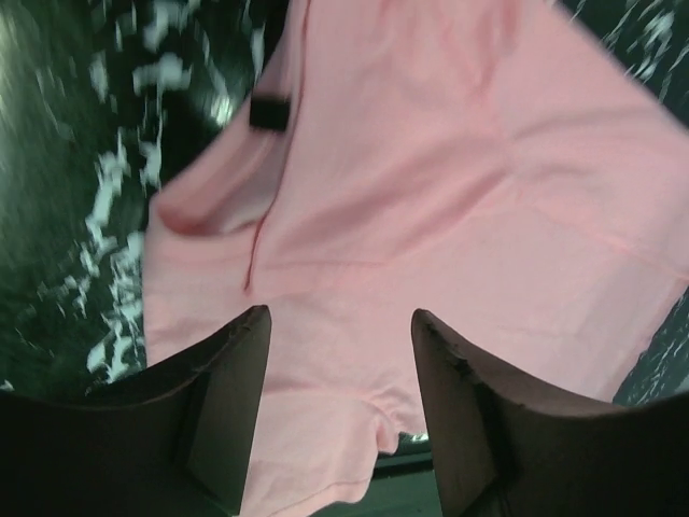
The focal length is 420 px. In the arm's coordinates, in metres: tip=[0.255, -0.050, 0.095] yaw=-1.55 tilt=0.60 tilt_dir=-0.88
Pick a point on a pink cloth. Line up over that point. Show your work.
Pink cloth: pixel (472, 169)
Where the gripper would land: (260, 225)
Offset right in the picture ≈ 0.139 m
Offset up in the picture ≈ 0.013 m
Picture right, in the arm's axes = (cos(yaw), sin(yaw)) = (cos(-1.55), sin(-1.55)) = (0.021, -1.000)
Picture up, in the arm's axes = (-sin(yaw), cos(yaw)) = (1.000, 0.021)
Move = offset right * picture right + offset up * picture up = 0.139 * (0.021, -1.000) + 0.013 * (1.000, 0.021) = (0.016, -0.139) m
Target = tip + move = (0.255, -0.050) + (0.016, -0.139) = (0.271, -0.189) m
Length of the move = sqrt(0.016^2 + (-0.139)^2) = 0.140 m
Already lined up (within 0.02 m)? 0.140 >= 0.02, so no
